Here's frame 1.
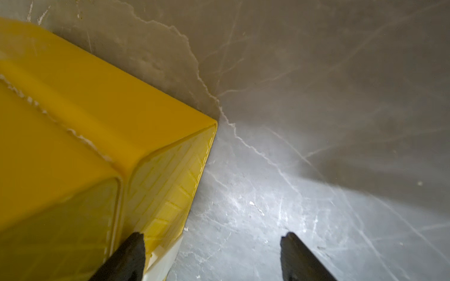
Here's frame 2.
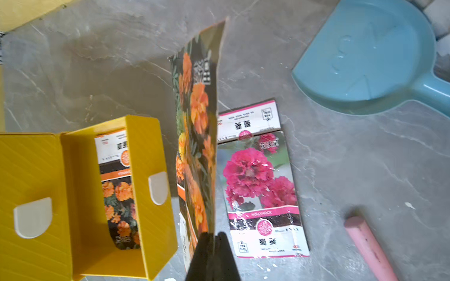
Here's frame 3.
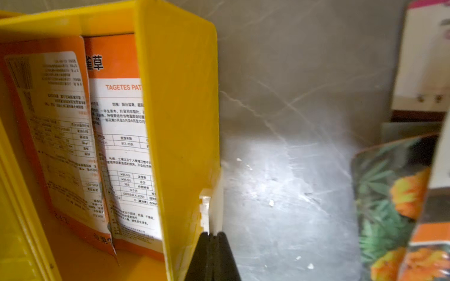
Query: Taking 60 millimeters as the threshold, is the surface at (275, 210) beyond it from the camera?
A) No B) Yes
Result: B
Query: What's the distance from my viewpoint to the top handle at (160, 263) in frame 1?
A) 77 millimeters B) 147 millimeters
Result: B
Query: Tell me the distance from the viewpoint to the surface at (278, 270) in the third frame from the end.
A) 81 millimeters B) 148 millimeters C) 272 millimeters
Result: B
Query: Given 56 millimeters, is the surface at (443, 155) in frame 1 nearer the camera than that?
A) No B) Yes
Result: A
